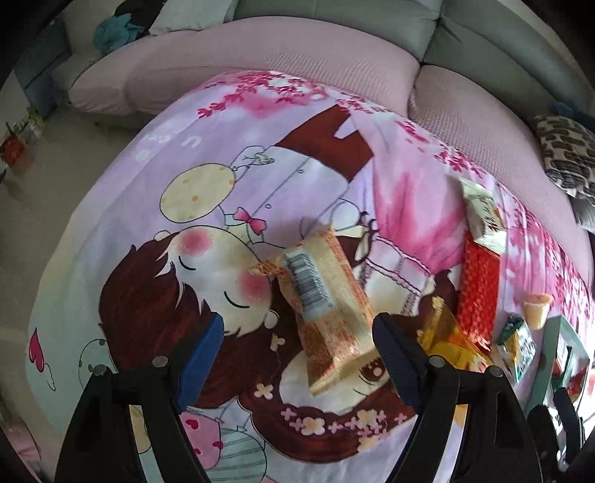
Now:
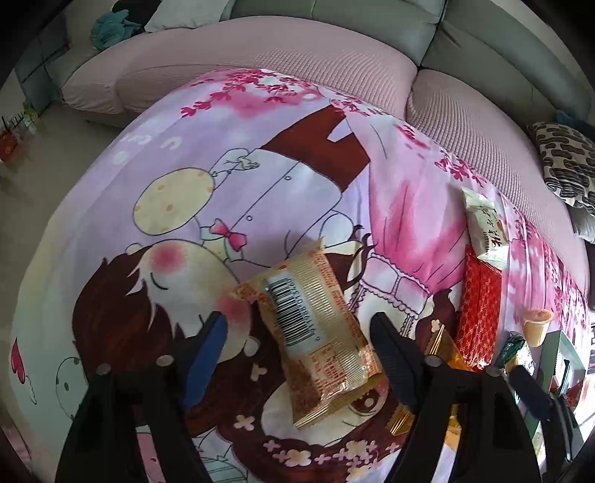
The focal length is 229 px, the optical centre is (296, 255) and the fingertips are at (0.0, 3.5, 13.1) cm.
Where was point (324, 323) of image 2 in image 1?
[335, 292]
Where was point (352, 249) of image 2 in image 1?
[359, 233]
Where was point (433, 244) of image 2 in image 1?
[433, 229]
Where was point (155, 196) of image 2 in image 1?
[180, 188]
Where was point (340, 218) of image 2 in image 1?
[347, 206]
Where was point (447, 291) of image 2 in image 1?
[447, 272]
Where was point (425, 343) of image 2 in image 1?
[428, 317]
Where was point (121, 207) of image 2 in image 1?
[147, 199]
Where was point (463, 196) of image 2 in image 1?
[461, 186]
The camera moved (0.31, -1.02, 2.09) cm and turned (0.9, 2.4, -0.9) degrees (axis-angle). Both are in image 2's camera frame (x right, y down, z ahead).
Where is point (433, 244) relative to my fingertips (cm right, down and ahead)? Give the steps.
In image 1: (433, 229)
Lens distortion: too large to triangulate
Estimated depth ≈ 17.0 cm
Right of the camera ≈ 11.6 cm
Down from the camera ≈ -1.0 cm
From the fingertips = (right, down, depth) - fingertips = (11.6, -1.0, 17.0) - (0.0, 3.5, 13.1) = (11.6, -4.5, 3.9) cm
Between the fingers? no
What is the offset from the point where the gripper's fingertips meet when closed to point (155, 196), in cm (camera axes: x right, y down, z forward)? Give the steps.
In image 1: (180, 188)
Lens distortion: too large to triangulate
Estimated depth ≈ 14.9 cm
Right of the camera ≈ -11.0 cm
Down from the camera ≈ -4.6 cm
From the fingertips = (right, down, depth) - fingertips = (-11.0, -4.6, 14.9) - (0.0, 3.5, 13.1) = (-11.0, -8.1, 1.8) cm
Between the fingers? no
